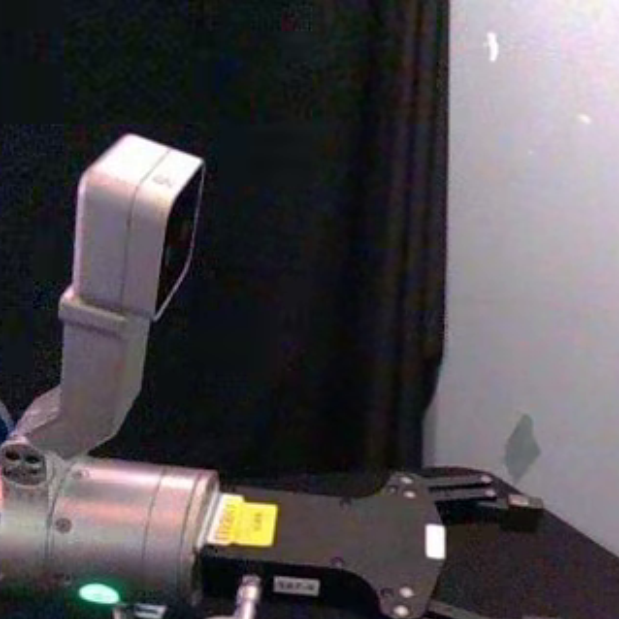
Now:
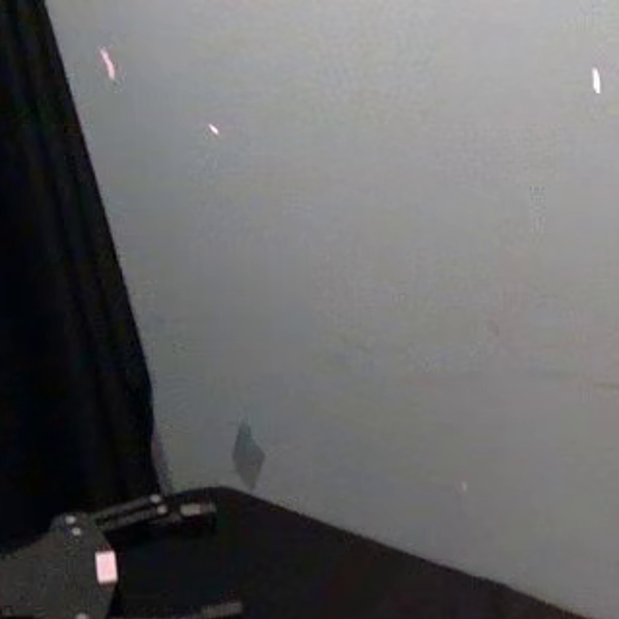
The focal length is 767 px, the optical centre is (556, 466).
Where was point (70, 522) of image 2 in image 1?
[405, 483]
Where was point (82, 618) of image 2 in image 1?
[407, 592]
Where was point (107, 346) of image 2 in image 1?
[416, 313]
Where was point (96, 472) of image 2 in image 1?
[374, 429]
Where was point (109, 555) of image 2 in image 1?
[439, 530]
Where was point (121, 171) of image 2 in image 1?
[474, 150]
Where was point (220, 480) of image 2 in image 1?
[485, 464]
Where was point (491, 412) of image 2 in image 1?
out of view
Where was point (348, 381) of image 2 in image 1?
out of view
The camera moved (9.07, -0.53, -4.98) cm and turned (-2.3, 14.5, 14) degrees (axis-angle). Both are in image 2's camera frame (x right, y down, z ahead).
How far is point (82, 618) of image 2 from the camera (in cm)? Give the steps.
Same point in image 1: (407, 592)
Lens distortion: too large to triangulate
Estimated depth: about 33.6 cm
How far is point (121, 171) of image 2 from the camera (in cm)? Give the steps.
Same point in image 1: (474, 150)
Lens distortion: too large to triangulate
Estimated depth: about 81.9 cm
